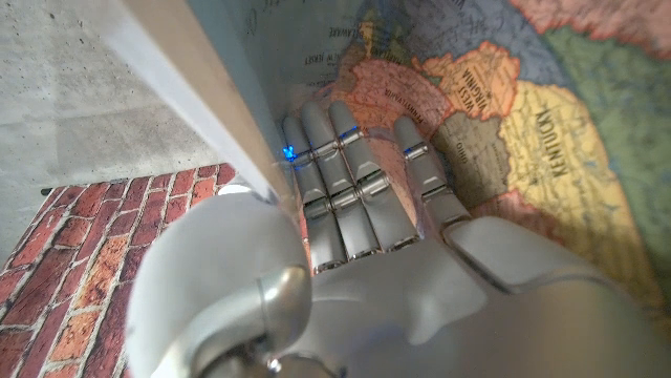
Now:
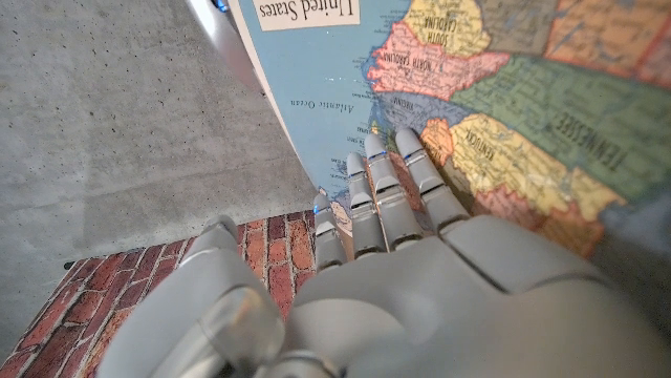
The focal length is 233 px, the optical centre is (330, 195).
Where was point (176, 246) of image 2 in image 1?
[164, 179]
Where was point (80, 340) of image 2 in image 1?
[74, 262]
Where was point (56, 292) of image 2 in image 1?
[38, 217]
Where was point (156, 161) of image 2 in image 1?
[135, 84]
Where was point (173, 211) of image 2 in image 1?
[157, 143]
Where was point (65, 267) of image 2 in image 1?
[42, 193]
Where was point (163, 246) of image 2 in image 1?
[149, 178]
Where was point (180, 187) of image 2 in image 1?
[164, 117]
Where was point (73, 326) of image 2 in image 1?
[65, 248]
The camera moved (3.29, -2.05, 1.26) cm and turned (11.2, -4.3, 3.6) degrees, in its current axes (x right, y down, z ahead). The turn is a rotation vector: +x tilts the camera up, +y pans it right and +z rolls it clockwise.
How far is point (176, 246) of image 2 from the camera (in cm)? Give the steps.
In image 1: (164, 179)
Lens distortion: small
With the camera's turn undone = (164, 179) rotated by (-11.2, 4.3, -3.6) degrees = (188, 234)
Shift in x = 188 − 176 = 12 px
Pixels from centre = 188 − 330 = -142 px
Depth = (focal length × move right − pixels from centre × move ahead) ÷ shift = (233 × 3.29 − (-142) × 1.26) ÷ 12 = (766.57 − (-178.92)) ÷ 12 = 945.49 ÷ 12 = 78.8 cm
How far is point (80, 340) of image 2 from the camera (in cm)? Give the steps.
In image 1: (74, 262)
Lens distortion: small, but non-square pixels can throw off triangulation
Estimated depth ≈ 56.9 cm
